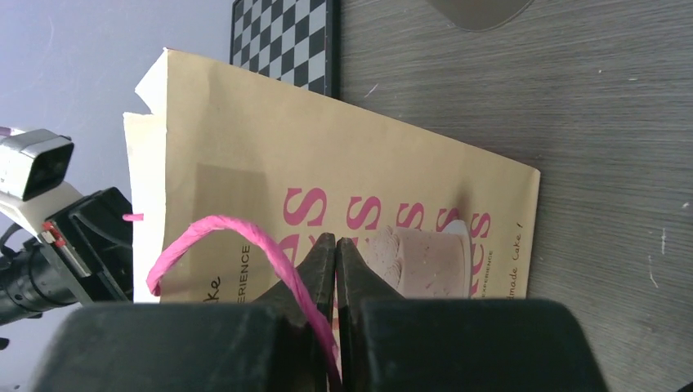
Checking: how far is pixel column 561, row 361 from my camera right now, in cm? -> About 3.1 centimetres from the camera.
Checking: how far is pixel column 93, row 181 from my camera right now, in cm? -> About 68.4 centimetres from the camera.
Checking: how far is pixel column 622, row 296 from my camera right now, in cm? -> About 23.6 centimetres from the camera.
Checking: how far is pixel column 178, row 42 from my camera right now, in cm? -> About 73.6 centimetres from the camera.
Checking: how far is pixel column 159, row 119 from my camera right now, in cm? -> About 11.2 centimetres from the camera.
